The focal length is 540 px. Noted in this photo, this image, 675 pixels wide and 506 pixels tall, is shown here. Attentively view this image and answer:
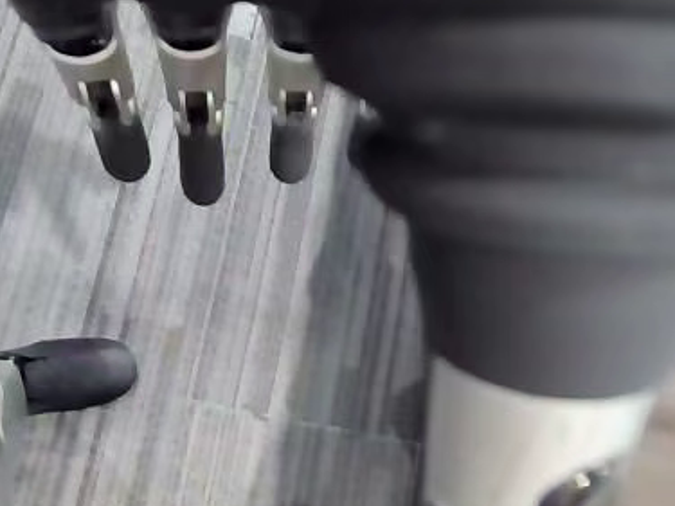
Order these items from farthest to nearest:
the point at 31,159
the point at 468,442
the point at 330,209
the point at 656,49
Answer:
the point at 330,209 > the point at 31,159 > the point at 468,442 > the point at 656,49

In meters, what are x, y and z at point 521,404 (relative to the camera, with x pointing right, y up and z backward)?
(0.021, -0.018, -0.068)

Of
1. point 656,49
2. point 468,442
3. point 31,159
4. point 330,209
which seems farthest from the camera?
point 330,209

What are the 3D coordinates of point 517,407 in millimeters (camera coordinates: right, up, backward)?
(21, -18, -68)

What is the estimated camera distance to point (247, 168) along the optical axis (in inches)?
25.38

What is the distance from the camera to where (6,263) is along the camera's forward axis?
1.667 feet

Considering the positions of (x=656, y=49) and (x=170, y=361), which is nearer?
(x=656, y=49)

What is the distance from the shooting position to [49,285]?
0.524m

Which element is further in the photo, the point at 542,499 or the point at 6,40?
the point at 6,40

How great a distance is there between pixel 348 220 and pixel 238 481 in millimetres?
335

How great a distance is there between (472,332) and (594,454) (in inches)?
0.87

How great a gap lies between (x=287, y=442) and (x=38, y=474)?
0.263 m

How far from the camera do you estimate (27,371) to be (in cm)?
45.3

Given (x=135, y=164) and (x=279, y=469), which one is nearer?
(x=135, y=164)

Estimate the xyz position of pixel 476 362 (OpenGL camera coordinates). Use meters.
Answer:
(0.016, -0.013, -0.067)

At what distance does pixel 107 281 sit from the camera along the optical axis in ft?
1.810

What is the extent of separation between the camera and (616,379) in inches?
2.57

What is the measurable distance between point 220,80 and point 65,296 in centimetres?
45.6

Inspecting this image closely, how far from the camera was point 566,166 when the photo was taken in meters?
0.052

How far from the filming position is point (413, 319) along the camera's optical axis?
2.367 feet

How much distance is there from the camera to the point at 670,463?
1.009ft

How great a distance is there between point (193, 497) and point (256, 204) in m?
0.334

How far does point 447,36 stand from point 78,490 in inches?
23.42
